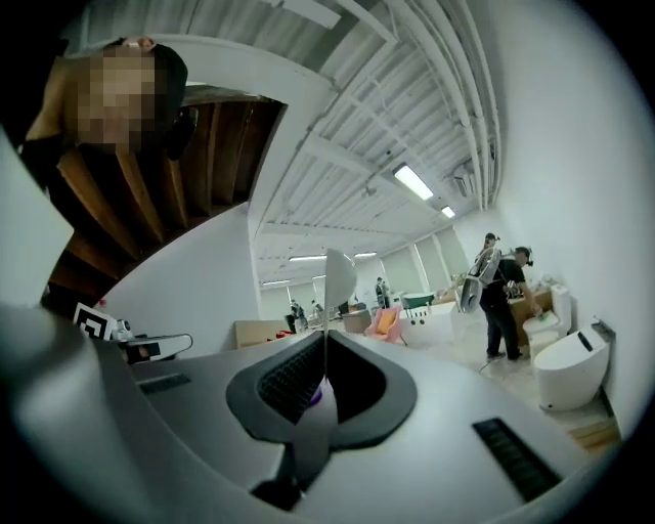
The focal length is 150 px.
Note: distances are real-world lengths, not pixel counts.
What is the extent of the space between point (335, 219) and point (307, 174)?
4.552ft

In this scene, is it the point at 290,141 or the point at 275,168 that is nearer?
the point at 290,141

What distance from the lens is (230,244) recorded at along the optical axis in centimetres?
152.3

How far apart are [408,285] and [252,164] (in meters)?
5.607

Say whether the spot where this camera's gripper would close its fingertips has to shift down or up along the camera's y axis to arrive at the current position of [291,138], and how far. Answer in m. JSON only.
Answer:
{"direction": "up", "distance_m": 0.965}

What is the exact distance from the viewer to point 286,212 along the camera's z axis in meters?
2.388

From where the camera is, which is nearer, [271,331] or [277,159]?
[277,159]

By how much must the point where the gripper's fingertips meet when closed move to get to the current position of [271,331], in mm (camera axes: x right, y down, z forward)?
(-577, 700, 1318)

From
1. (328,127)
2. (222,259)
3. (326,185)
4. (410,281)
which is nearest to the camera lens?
(328,127)

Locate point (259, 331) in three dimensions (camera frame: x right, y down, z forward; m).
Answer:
(-0.685, 0.728, 1.352)

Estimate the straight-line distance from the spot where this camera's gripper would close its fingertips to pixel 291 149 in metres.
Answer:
1.406

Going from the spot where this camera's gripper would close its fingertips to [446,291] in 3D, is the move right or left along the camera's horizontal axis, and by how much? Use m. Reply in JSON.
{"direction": "right", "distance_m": 3.533}

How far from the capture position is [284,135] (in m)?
0.957

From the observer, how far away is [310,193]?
211.5cm

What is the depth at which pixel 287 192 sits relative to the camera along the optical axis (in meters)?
1.961

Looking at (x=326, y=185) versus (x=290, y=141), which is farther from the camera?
(x=326, y=185)

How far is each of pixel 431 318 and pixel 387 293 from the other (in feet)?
10.402

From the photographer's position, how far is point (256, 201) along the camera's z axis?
158.3 cm

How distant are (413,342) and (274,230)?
360.1 centimetres

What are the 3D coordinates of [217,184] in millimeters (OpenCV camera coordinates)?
(-1059, -685, 1195)

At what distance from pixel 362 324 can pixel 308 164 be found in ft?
14.328

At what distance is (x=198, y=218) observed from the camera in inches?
50.45

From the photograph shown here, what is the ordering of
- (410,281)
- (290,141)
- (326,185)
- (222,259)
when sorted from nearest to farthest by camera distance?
(290,141) < (222,259) < (326,185) < (410,281)

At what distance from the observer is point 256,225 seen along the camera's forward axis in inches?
81.06

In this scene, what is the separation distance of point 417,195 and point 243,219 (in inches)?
113.06

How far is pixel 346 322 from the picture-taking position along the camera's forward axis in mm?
4752

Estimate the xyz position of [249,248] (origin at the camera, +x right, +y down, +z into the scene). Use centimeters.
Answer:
(-92.6, -10.2, 166.3)
